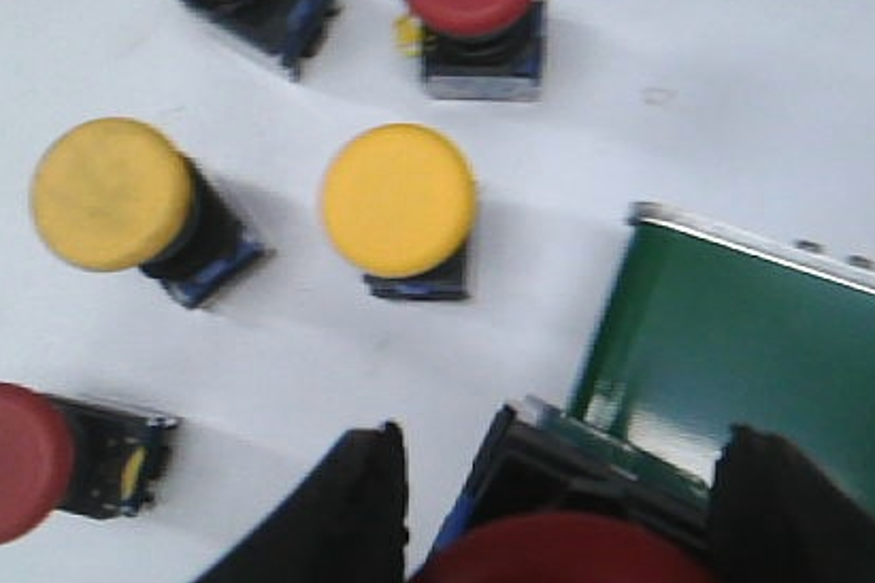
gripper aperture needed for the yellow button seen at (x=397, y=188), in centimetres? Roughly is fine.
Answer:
~4 centimetres
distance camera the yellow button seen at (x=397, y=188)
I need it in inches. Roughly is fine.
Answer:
~10 inches
